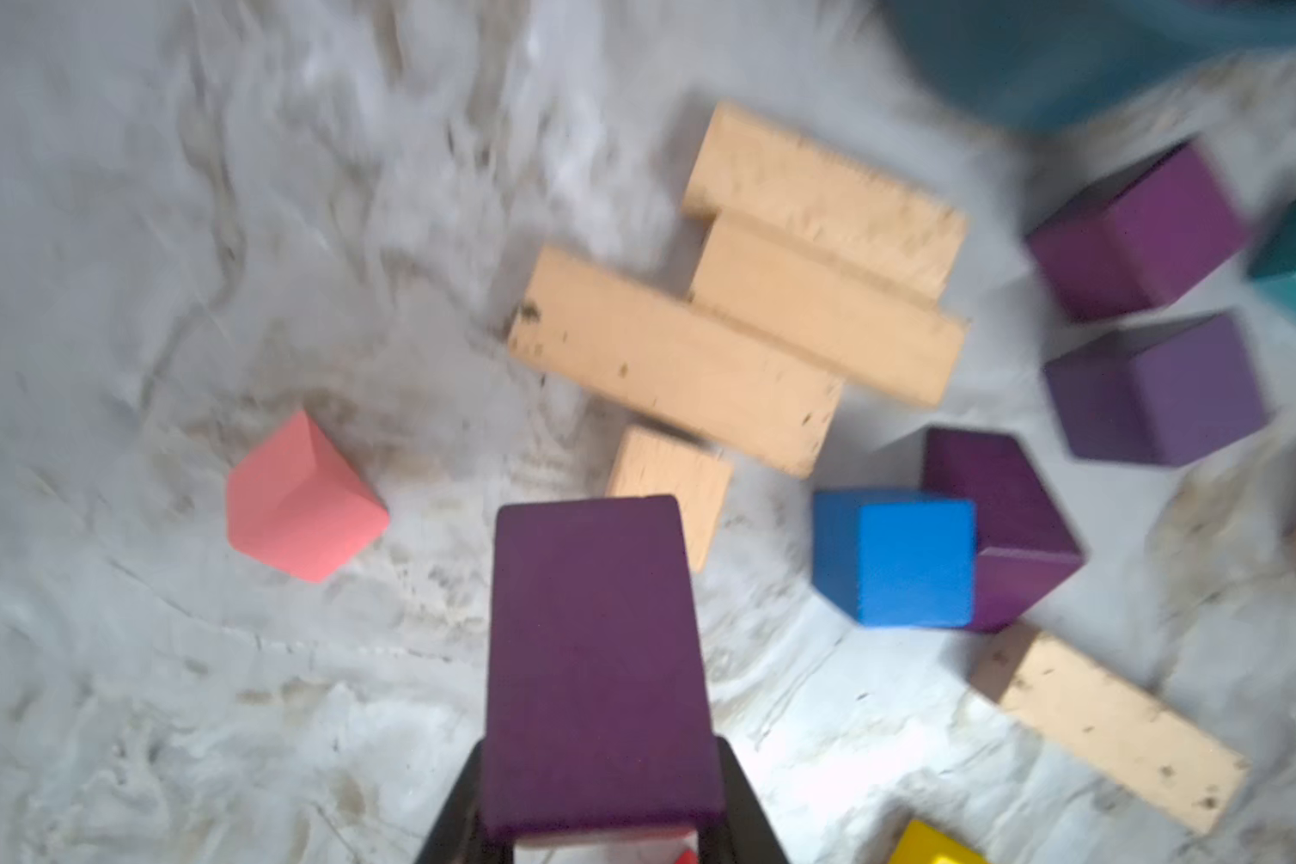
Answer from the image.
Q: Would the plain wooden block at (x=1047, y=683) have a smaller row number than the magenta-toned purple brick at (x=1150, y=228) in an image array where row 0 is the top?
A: No.
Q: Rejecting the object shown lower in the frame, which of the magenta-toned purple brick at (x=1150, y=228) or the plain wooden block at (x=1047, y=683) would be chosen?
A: The magenta-toned purple brick.
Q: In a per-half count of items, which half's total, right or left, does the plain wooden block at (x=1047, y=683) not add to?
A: Left.
